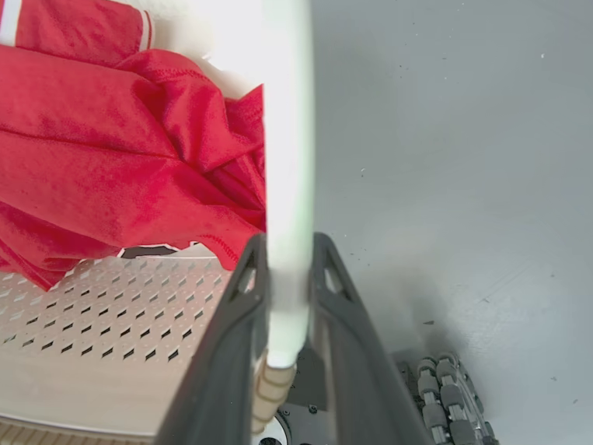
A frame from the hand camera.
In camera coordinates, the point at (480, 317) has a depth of 46.6 cm.
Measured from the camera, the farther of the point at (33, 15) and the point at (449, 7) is the point at (449, 7).
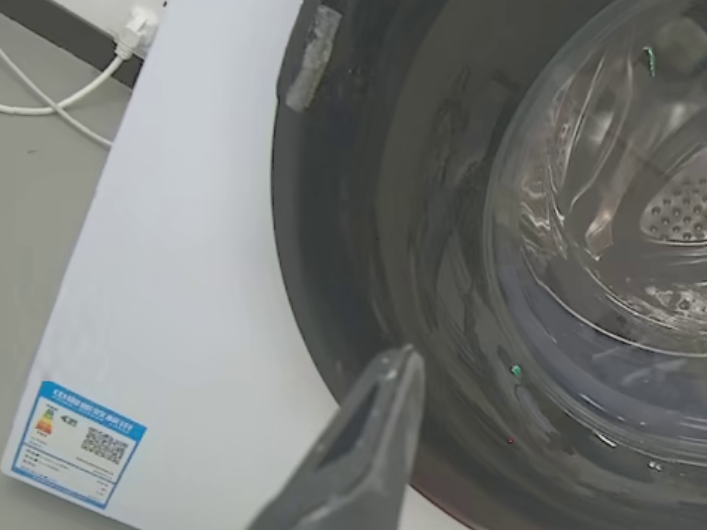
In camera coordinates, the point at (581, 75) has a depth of 34.8 cm.
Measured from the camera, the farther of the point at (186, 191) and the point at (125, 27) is the point at (125, 27).
